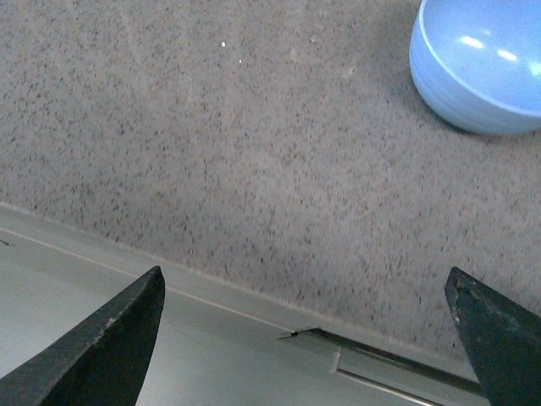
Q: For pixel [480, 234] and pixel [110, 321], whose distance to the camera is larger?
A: pixel [480, 234]
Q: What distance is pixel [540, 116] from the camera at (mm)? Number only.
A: 206
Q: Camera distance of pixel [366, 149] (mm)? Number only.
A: 250
